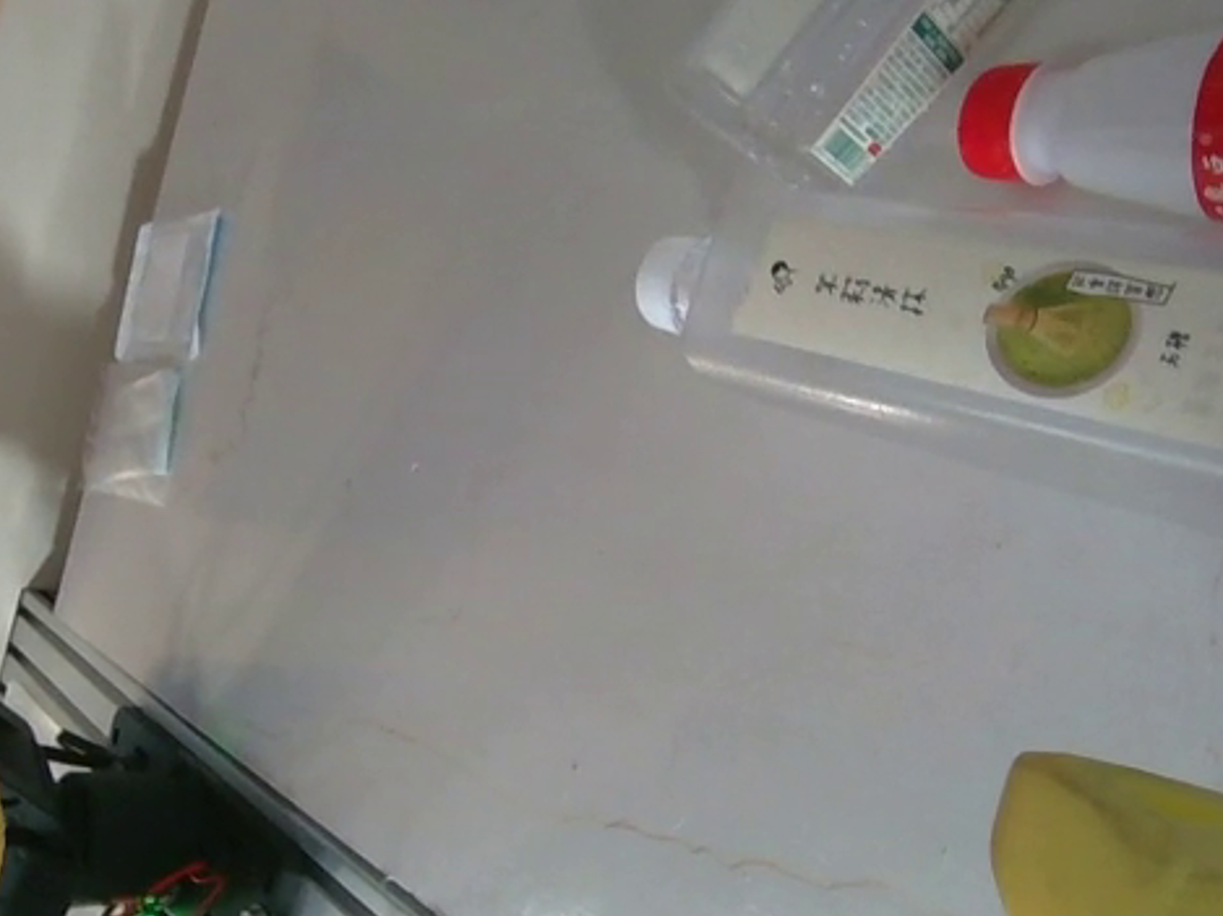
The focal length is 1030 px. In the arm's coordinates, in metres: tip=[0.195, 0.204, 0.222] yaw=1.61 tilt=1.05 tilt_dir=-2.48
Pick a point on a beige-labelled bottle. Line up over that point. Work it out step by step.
Beige-labelled bottle: at (958, 330)
Going straight down, the gripper lands at: (1150, 781)
Gap right in the image ≈ -0.006 m
Gap up in the image ≈ 0.096 m
Image right, in the arm's axes = (cos(yaw), sin(yaw)) = (cos(1.61), sin(1.61)) = (-0.039, 0.999)
Image up, in the arm's axes = (-sin(yaw), cos(yaw)) = (-0.999, -0.039)
Move = gap right × image right + gap up × image up = -0.006 × (-0.039, 0.999) + 0.096 × (-0.999, -0.039) = (-0.096, -0.010) m
Goal = tip + move = (0.195, 0.204) + (-0.096, -0.010) = (0.099, 0.194) m
Distance to move = √((-0.096)² + (-0.010)²) = 0.097 m
Lined up to begin with (within 0.02 m)? 0.097 ≥ 0.02, so no
